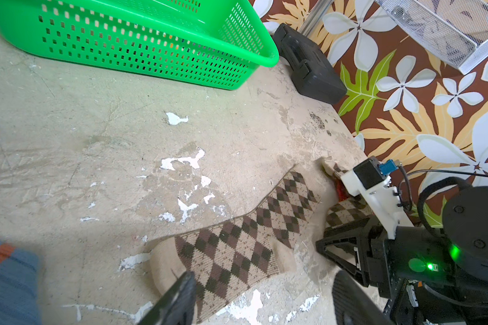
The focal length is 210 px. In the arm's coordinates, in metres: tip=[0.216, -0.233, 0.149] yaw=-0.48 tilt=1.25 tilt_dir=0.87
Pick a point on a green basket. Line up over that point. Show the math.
Green basket: pixel (189, 34)
Spot straight below the gripper: (181, 320)
Error right in the image ≈ -0.088 m, ignoring height (the point only appears right of the landing spot because of the viewpoint)
Error up in the image ≈ 0.244 m
Image right, in the arm's axes = (cos(yaw), sin(yaw)) = (cos(-0.48), sin(-0.48)) = (0.887, -0.462)
Image up, in the arm's axes = (-sin(yaw), cos(yaw)) = (0.462, 0.887)
Move = error right × image right + error up × image up = -0.088 × (0.887, -0.462) + 0.244 × (0.462, 0.887) = (0.035, 0.257) m
New position = tip + move = (0.216, -0.233) + (0.035, 0.257) = (0.251, 0.024) m
Distance to move = √(0.035² + 0.257²) = 0.259 m
Already lined up (within 0.02 m)? 0.259 ≥ 0.02, so no
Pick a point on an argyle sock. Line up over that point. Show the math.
Argyle sock: pixel (240, 251)
Spot straight below the gripper: (181, 320)
Error right in the image ≈ 0.049 m
Error up in the image ≈ 0.066 m
Image right, in the arm's axes = (cos(yaw), sin(yaw)) = (cos(-0.48), sin(-0.48)) = (0.887, -0.462)
Image up, in the arm's axes = (-sin(yaw), cos(yaw)) = (0.462, 0.887)
Move = error right × image right + error up × image up = 0.049 × (0.887, -0.462) + 0.066 × (0.462, 0.887) = (0.074, 0.036) m
New position = tip + move = (0.216, -0.233) + (0.074, 0.036) = (0.290, -0.197) m
Distance to move = √(0.074² + 0.036²) = 0.082 m
Already lined up (within 0.02 m)? 0.082 ≥ 0.02, so no
